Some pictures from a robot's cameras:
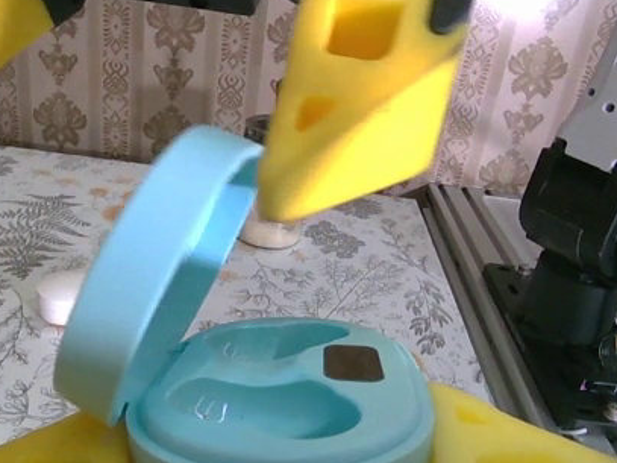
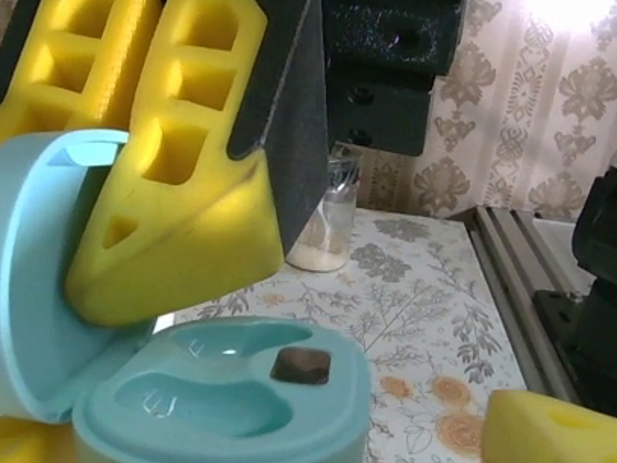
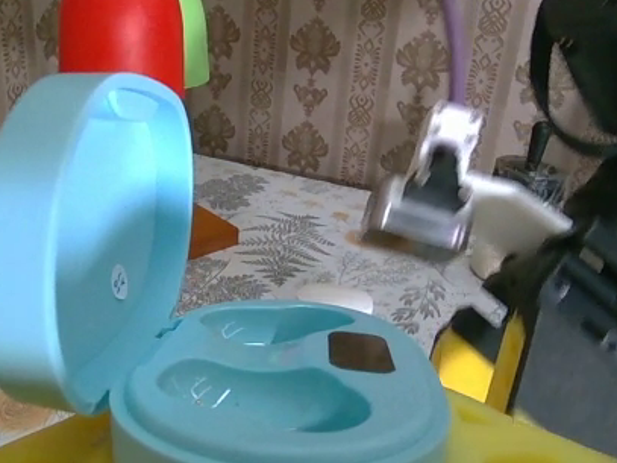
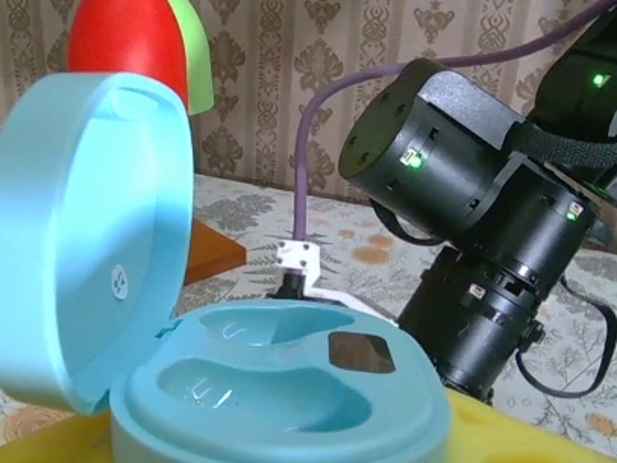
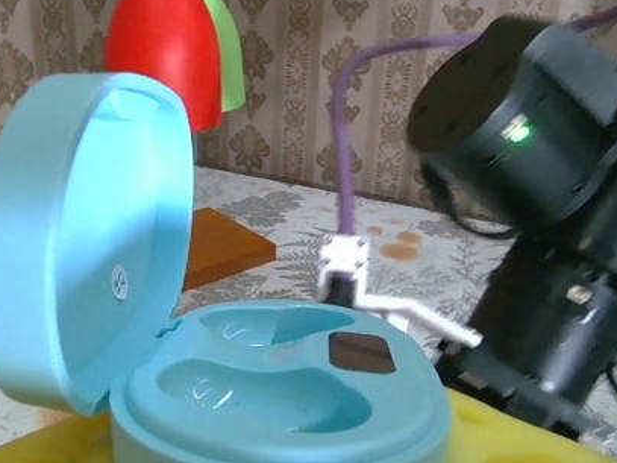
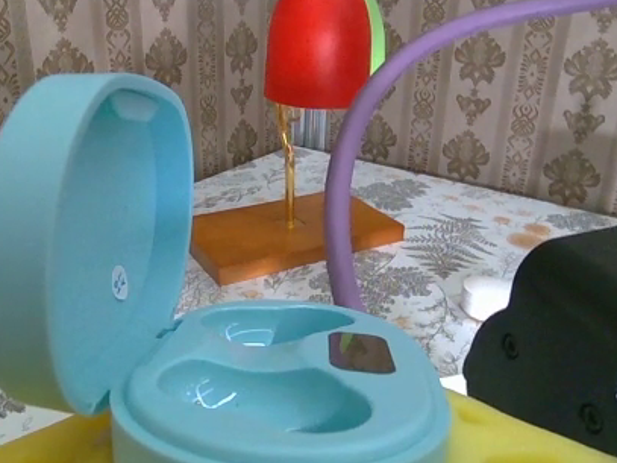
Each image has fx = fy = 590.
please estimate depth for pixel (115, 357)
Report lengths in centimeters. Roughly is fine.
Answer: Approximately 8 cm
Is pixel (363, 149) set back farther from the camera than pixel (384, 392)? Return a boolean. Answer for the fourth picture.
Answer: True
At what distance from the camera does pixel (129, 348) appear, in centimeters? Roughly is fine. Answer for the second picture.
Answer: Approximately 10 cm
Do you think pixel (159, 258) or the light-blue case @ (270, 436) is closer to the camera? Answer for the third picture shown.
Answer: The light-blue case @ (270, 436)
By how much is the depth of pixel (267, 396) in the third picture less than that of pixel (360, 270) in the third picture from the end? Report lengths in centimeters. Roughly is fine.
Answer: 52 cm
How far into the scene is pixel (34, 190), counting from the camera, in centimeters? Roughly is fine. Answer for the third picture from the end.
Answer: Approximately 5 cm
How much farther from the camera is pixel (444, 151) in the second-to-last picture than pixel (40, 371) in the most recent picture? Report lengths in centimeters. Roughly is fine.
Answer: 16 cm
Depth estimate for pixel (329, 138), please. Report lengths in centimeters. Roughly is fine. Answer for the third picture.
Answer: Approximately 80 cm
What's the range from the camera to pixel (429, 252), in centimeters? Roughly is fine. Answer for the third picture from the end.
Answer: Approximately 65 cm
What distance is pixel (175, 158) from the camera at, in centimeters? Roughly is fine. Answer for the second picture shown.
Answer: Approximately 10 cm
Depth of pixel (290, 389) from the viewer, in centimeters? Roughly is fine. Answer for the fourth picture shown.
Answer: Approximately 7 cm
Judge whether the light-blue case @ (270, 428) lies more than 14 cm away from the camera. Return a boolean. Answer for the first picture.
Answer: False
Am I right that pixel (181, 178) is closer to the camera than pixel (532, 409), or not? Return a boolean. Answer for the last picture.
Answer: True
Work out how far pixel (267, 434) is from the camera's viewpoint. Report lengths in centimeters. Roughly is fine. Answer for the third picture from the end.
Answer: Approximately 6 cm
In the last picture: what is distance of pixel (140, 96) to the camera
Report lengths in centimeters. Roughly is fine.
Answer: Approximately 8 cm
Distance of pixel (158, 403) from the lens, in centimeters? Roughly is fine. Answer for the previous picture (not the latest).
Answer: Approximately 6 cm
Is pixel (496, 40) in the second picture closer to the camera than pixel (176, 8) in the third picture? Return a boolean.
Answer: False
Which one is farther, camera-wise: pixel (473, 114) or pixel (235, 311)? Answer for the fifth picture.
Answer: Pixel (473, 114)
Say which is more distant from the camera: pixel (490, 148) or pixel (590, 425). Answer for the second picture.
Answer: Pixel (490, 148)
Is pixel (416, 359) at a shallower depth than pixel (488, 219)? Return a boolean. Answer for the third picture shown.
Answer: True
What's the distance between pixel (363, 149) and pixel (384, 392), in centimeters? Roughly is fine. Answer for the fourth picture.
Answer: Approximately 22 cm
